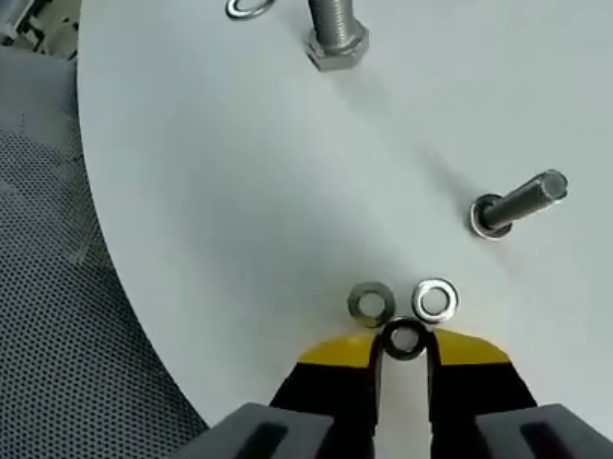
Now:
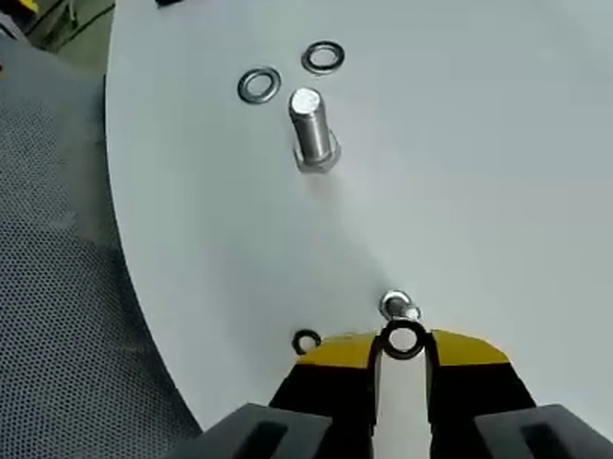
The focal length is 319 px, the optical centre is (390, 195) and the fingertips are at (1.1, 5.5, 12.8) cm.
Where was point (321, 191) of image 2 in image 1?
[348, 93]
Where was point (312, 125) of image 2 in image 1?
out of view
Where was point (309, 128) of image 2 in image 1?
out of view
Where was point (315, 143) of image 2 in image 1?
[336, 18]
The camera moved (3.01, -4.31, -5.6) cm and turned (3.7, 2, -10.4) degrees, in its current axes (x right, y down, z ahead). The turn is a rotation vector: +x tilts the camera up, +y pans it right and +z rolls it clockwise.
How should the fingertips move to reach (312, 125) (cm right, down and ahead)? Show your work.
In image 1: out of view, so can't triangulate
Depth by eye ≈ 16.4 cm
Right of the camera = (x − centre x) × depth / focal length = (312 − 390) × 16.4 / 319 = -4.0 cm
Down from the camera = (y − centre y) × depth / focal length = (125 − 195) × 16.4 / 319 = -3.6 cm
From the fingertips = (right, down, depth) − fingertips = (-4.0, -3.6, 16.4) − (1.1, 5.5, 12.8) = (-5.1, -9.1, 3.6) cm
Between the fingers? no
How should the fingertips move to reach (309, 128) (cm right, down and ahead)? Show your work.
In image 1: out of view, so can't triangulate
Depth by eye ≈ 16.6 cm
Right of the camera ≈ -4.4 cm
Down from the camera ≈ -3.6 cm
From the fingertips = (right, down, depth) − fingertips = (-4.4, -3.6, 16.6) − (1.1, 5.5, 12.8) = (-5.5, -9.1, 3.8) cm
Between the fingers? no
